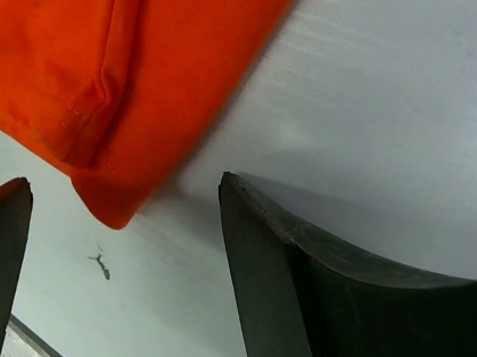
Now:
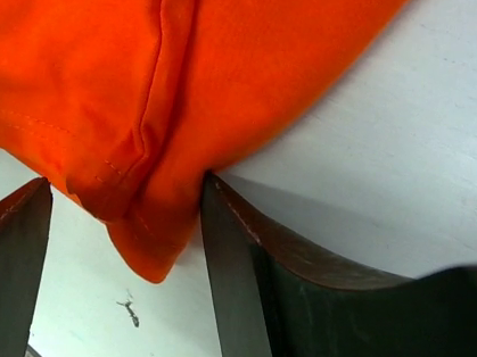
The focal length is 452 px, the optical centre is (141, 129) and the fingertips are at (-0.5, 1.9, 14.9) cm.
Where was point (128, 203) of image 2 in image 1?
[93, 150]
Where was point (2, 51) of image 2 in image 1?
out of view
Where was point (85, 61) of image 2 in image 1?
[47, 17]
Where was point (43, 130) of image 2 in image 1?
[11, 89]
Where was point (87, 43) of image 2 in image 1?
out of view
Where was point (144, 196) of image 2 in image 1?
[110, 146]
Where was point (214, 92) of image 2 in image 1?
[169, 37]
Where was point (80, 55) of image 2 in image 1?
[41, 10]
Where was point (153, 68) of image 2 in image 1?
[109, 16]
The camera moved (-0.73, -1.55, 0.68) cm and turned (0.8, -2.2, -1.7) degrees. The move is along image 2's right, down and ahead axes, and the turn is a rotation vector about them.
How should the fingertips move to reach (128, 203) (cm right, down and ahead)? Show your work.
Match in image 1: (93, 150)
Lens distortion: small
Without the rotation = (93, 150) rotated by (-0.8, 2.2, 1.7) degrees = (110, 155)
Shift in y = 155 − 203 = -48 px
Pixels from centre = 155 − 129 = 26 px
Depth = (focal length × move down − pixels from centre × move ahead) ÷ shift = (452 × (-1.55) − 26 × 0.68) ÷ (-48) = (-700.6 − 17.68) ÷ (-48) = -718.28 ÷ (-48) = 15.0 cm
Right of the camera = (x − centre x) × depth ÷ focal length = (128 − 141) × 15.0 ÷ 452 = -0.4 cm
Down from the camera = (y − centre y) × depth ÷ focal length = (203 − 129) × 15.0 ÷ 452 = 2.5 cm
From the fingertips = (right, down, depth) − fingertips = (-0.4, 2.5, 15.0) − (-0.5, 1.9, 14.9) = (0.1, 0.6, 0.1) cm
If I closed now, would that point be between the fingertips? yes
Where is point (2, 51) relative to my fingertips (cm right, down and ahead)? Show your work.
Match in image 1: out of view, so can't triangulate
Depth by eye ≈ 17.4 cm
Right of the camera = (x − centre x) × depth ÷ focal length = (2 − 141) × 17.4 ÷ 452 = -5.4 cm
Down from the camera = (y − centre y) × depth ÷ focal length = (51 − 129) × 17.4 ÷ 452 = -3.0 cm
From the fingertips = (right, down, depth) − fingertips = (-5.4, -3.0, 17.4) − (-0.5, 1.9, 14.9) = (-4.9, -4.9, 2.5) cm
If I closed now, would that point be between the fingertips? no
